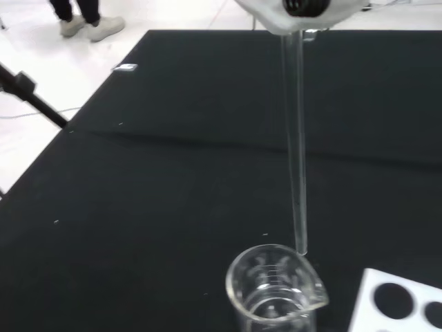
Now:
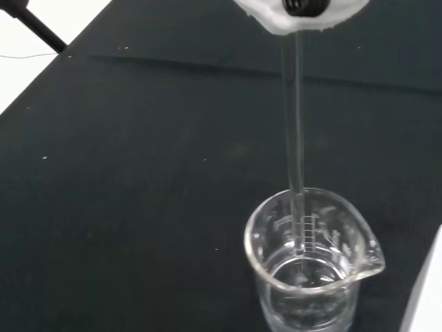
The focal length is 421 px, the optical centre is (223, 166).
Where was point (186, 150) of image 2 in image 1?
[176, 211]
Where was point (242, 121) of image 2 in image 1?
[221, 185]
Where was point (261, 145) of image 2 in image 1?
[238, 205]
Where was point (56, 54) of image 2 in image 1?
[59, 129]
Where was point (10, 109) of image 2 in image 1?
[21, 180]
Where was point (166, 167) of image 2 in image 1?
[160, 227]
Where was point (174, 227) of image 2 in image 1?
[169, 277]
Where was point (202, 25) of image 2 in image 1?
[184, 103]
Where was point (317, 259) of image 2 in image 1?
[284, 298]
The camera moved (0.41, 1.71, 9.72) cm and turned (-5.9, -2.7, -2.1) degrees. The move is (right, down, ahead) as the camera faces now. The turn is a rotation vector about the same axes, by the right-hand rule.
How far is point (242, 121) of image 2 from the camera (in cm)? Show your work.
Same point in image 1: (221, 185)
Lens distortion: small
Without the rotation = (221, 185) rotated by (5.9, 2.7, 2.1) degrees = (241, 142)
Parallax in y = 142 - 121 = 21 px
Pixels from centre = 142 - 166 = -24 px
Depth = (focal length * move down - pixels from centre * move ahead) / parallax = (421 * 1.71 - (-24) * 9.72) / 21 = (719.91 - (-233.28)) / 21 = 953.19 / 21 = 45.4 cm
